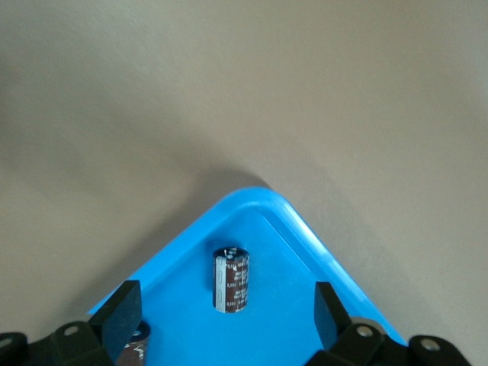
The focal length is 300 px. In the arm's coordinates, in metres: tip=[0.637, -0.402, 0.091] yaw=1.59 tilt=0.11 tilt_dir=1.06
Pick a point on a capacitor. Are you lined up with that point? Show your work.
Capacitor: at (231, 261)
Going straight down, the gripper lands at: (224, 246)
Error right in the picture ~ 0.005 m
Error up in the picture ~ -0.008 m
Picture right, in the arm's axes = (cos(yaw), sin(yaw)) = (cos(1.59), sin(1.59)) = (-0.019, 1.000)
Picture up, in the arm's axes = (-sin(yaw), cos(yaw)) = (-1.000, -0.019)
Move = error right * picture right + error up * picture up = 0.005 * (-0.019, 1.000) + (-0.008) * (-1.000, -0.019) = (0.008, 0.005) m
New position = tip + move = (0.637, -0.402) + (0.008, 0.005) = (0.645, -0.397) m
Length of the move = sqrt(0.008**2 + 0.005**2) = 0.009 m
Lined up (within 0.02 m)? 0.009 < 0.02, so yes
